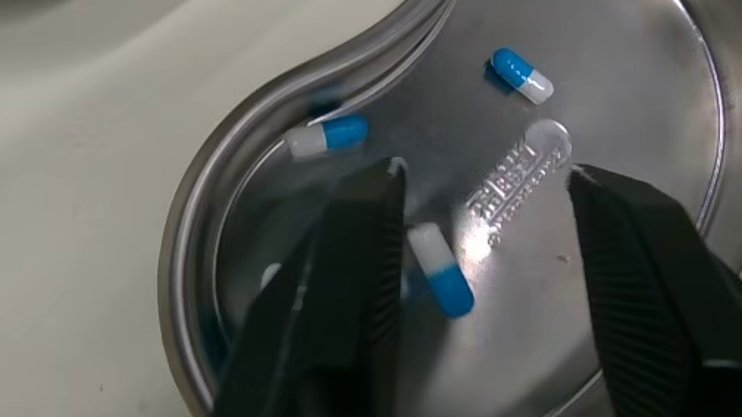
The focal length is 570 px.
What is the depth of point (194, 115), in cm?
13.6
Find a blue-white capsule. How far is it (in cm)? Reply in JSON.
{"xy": [451, 291], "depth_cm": 13.6}
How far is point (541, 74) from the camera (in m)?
0.164
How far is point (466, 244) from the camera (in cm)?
14.8
